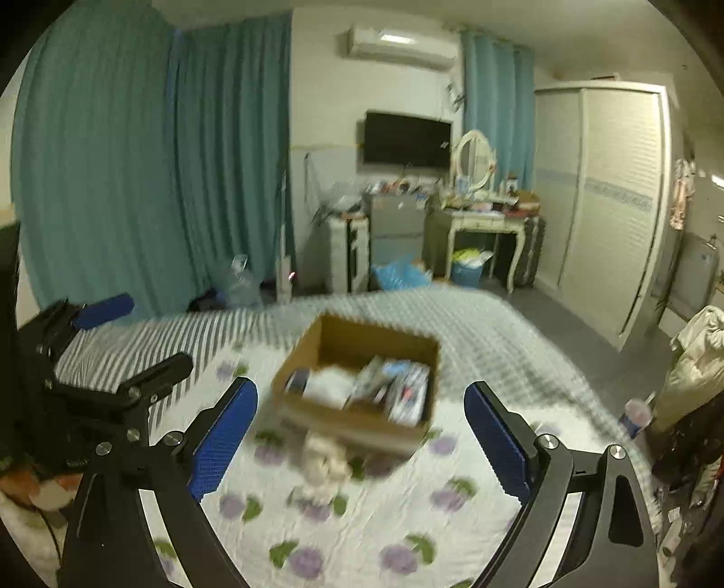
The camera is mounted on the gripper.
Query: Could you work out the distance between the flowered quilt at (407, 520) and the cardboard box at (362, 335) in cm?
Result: about 30.8 cm
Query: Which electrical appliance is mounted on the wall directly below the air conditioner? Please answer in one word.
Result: Television
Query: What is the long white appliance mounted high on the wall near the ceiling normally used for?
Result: Cooling the room
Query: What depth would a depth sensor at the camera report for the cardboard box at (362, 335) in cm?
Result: about 48.2 cm
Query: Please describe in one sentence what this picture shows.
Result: The picture shows a bedroom seen from behind black gripper jaws with blue pads, with an open box of assorted items on a floral-patterned bed and curtains, furniture and a wardrobe in the background.
